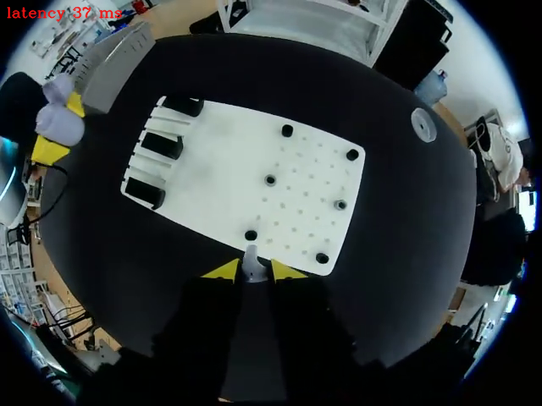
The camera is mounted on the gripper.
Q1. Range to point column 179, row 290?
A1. approximately 18.9 cm

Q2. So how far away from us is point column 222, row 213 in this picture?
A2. approximately 19.1 cm

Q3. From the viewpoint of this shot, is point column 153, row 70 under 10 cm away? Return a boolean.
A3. false

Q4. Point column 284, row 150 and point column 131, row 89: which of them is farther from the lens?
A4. point column 131, row 89

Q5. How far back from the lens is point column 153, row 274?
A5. approximately 19.1 cm

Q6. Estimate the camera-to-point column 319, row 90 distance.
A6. approximately 20.6 cm

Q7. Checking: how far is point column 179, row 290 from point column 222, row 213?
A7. approximately 11.8 cm

